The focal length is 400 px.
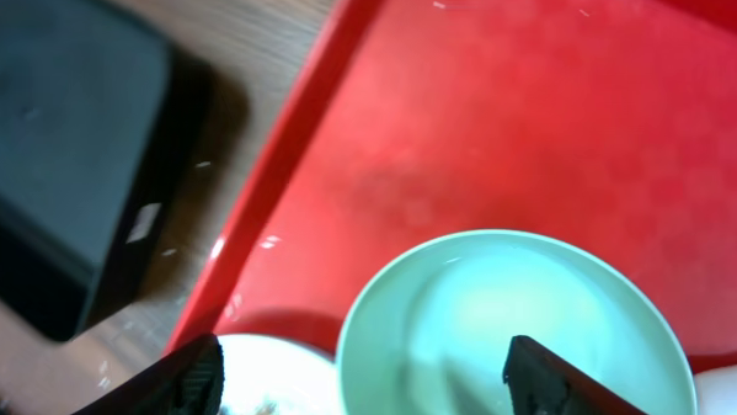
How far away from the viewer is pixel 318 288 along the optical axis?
210 millimetres

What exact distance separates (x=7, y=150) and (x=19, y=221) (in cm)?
4.8

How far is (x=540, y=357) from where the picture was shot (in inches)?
3.11

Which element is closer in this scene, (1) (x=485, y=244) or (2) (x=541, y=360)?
(2) (x=541, y=360)

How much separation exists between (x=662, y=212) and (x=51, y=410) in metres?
0.399

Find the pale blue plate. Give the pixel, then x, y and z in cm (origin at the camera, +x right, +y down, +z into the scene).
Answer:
[503, 325], at (6.1, 5.4, 18.1)

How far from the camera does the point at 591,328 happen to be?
16.9cm

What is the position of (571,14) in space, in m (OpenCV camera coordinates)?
(0.084, -0.080, 0.164)

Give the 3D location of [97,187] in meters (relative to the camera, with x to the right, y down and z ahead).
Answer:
(-0.171, -0.012, 0.248)

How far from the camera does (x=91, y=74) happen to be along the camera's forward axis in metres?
0.240

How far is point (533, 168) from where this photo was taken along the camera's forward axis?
0.175 meters

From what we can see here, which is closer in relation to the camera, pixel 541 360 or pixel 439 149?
pixel 541 360

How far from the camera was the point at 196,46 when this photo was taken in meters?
0.218

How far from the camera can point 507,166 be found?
178 millimetres

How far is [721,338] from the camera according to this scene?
0.526 ft

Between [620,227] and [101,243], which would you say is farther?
[101,243]

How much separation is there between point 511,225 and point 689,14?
10.4 centimetres

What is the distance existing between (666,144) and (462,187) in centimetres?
8.2
